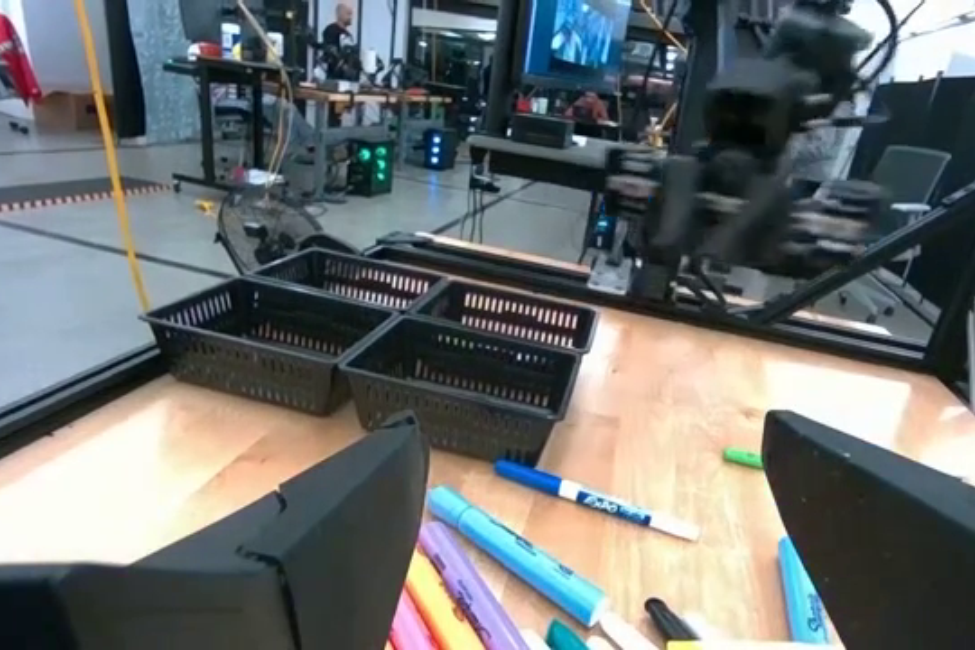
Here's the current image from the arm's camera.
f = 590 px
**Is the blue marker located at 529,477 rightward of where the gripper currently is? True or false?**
false

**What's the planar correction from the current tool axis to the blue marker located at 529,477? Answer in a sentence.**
The alignment correction needed for the blue marker located at 529,477 in the gripper's own frame is 0.016 meters to the left and 0.165 meters down.

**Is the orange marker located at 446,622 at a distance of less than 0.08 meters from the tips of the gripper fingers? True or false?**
false

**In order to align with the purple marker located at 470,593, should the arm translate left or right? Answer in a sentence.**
Aligning the TCP with the purple marker located at 470,593 requires a shift to the left.

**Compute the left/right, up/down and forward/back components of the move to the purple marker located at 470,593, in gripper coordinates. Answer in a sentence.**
The hand-frame displacement from the fingertips to the purple marker located at 470,593 is 0.042 meters to the left, 0.152 meters down and 0.117 meters forward.

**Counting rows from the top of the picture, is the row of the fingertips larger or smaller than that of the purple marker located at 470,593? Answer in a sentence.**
The row number is smaller for the fingertips.

